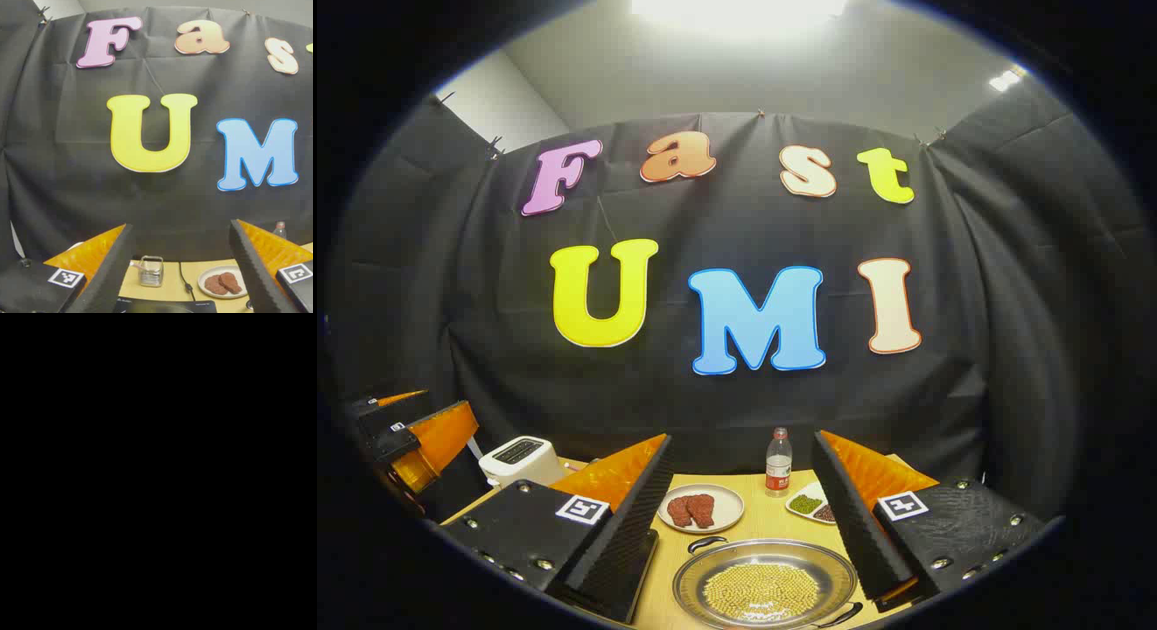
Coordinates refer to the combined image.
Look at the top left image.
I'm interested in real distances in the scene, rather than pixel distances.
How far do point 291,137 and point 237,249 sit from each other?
2.755 feet

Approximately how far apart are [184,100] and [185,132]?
161mm

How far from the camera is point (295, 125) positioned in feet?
2.429

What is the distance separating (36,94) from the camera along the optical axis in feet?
2.672

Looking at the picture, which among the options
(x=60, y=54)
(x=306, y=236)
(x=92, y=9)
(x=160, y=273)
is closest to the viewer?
(x=160, y=273)

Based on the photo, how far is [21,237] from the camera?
786mm

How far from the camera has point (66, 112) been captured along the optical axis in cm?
81.2

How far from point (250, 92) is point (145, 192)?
2.225ft

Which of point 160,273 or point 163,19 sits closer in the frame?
point 160,273

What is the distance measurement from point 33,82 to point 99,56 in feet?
1.251

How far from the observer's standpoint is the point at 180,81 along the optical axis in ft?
2.691

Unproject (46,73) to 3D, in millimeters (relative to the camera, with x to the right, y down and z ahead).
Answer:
(-593, -472, 847)

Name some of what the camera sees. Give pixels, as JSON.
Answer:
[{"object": "little wire holder", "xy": [151, 270]}]

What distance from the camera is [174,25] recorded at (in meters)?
0.891

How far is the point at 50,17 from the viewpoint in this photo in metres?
0.990

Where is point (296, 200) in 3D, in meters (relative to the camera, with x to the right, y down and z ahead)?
(0.620, 0.248, 0.715)

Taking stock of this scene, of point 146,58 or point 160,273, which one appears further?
point 146,58

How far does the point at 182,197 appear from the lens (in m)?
0.759
